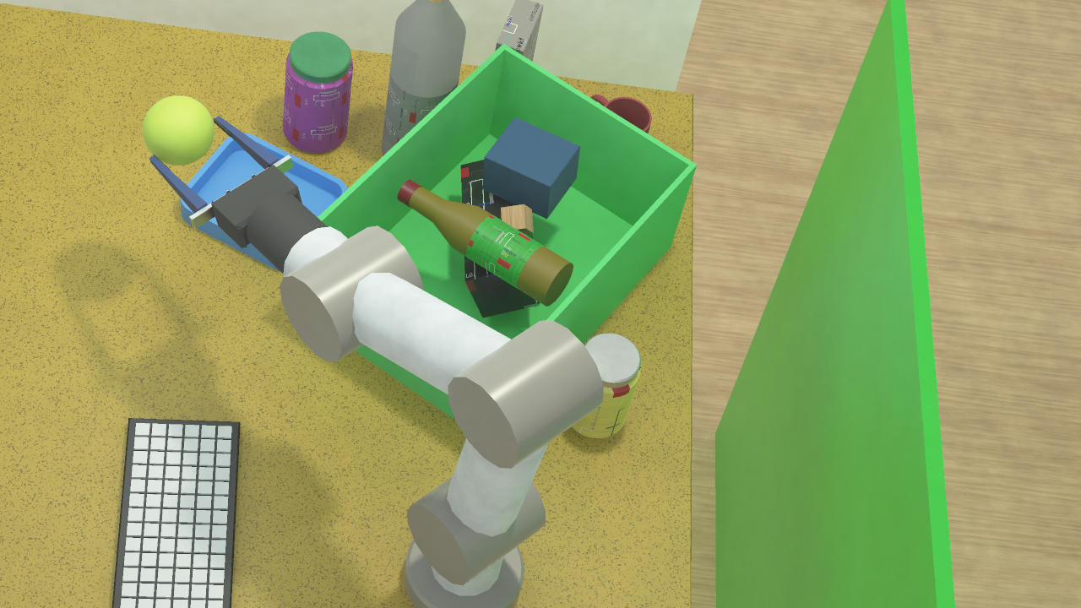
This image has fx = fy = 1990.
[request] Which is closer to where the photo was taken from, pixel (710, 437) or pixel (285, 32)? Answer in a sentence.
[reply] For pixel (710, 437) versus pixel (285, 32), closer to the camera is pixel (285, 32).
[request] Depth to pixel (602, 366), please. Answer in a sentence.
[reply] As far as I can tell, pixel (602, 366) is 2.33 m from the camera.
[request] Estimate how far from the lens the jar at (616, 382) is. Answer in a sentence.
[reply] The estimated depth of the jar at (616, 382) from the camera is 2.32 m.
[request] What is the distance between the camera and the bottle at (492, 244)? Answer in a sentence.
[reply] The bottle at (492, 244) appears at a camera distance of 2.36 m.
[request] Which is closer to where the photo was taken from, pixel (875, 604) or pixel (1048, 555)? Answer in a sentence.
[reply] Between pixel (1048, 555) and pixel (875, 604), the nearer to the camera turns out to be pixel (875, 604).
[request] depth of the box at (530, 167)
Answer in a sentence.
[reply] From where the picture was taken, the box at (530, 167) is about 2.44 m away.
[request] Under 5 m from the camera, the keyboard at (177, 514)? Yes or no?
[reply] Yes.
